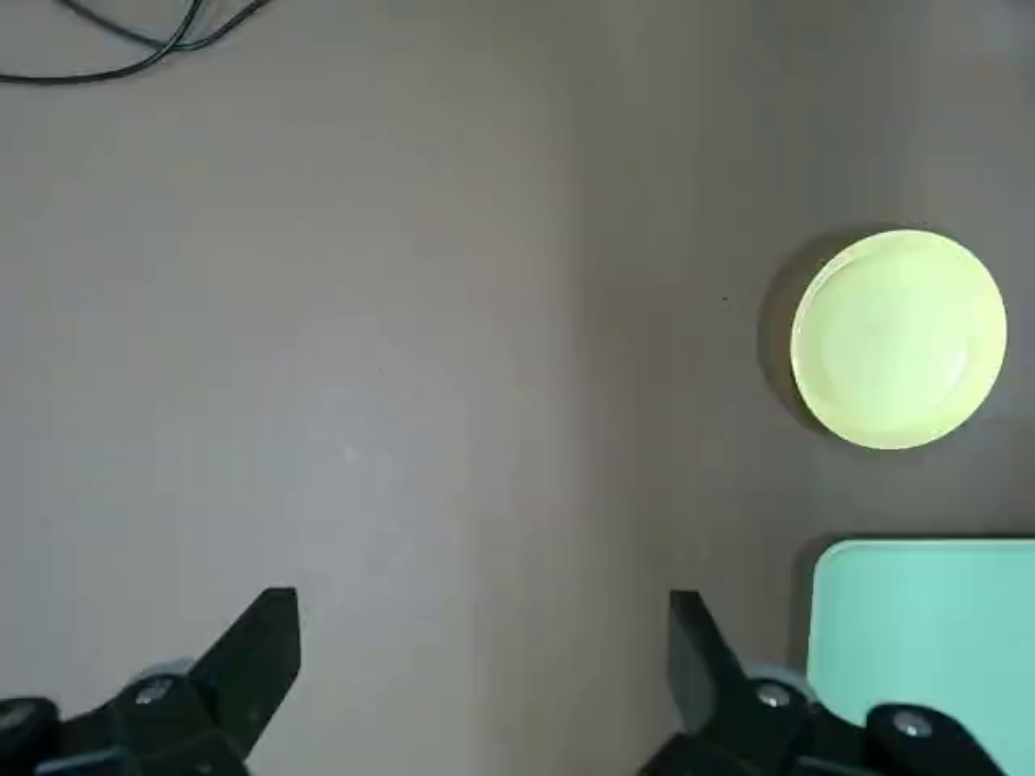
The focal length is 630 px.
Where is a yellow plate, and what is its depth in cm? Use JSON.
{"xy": [898, 335], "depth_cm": 54.3}
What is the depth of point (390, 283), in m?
0.532
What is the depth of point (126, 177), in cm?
51.8
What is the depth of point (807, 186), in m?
0.530
